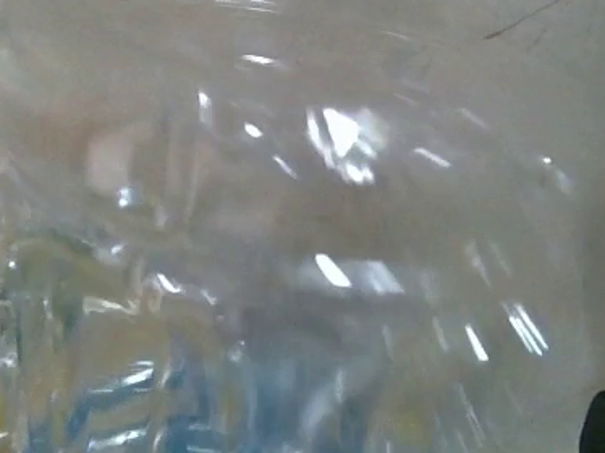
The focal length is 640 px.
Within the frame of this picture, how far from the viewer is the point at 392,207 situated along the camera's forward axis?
103 millimetres

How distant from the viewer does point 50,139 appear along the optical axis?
138 millimetres

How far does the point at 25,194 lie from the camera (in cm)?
14.5

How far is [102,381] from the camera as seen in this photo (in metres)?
0.127

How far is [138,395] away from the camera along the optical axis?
0.411 feet

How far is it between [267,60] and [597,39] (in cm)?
5.1

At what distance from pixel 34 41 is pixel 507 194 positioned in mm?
102

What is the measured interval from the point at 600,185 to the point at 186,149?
7.1 cm

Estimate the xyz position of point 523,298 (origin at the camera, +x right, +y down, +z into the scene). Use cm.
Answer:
(3.3, 1.1, 9.7)

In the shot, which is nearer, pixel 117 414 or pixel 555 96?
pixel 555 96

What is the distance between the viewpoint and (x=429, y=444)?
11.3cm

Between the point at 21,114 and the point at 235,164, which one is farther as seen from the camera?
the point at 21,114

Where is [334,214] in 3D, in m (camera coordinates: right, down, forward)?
(0.005, -0.002, 0.108)

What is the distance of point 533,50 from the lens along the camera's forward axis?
3.36 inches

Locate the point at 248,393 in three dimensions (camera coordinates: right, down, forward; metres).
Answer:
(-0.010, 0.031, 0.120)

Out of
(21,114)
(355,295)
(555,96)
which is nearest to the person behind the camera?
(555,96)

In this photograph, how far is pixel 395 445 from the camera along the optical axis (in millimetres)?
116

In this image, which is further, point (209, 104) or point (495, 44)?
point (209, 104)

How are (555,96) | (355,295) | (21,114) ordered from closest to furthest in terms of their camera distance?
(555,96)
(355,295)
(21,114)

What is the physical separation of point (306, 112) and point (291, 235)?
22 millimetres

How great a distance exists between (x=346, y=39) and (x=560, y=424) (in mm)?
68

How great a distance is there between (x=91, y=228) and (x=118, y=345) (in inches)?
0.99

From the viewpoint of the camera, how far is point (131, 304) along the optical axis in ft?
0.418
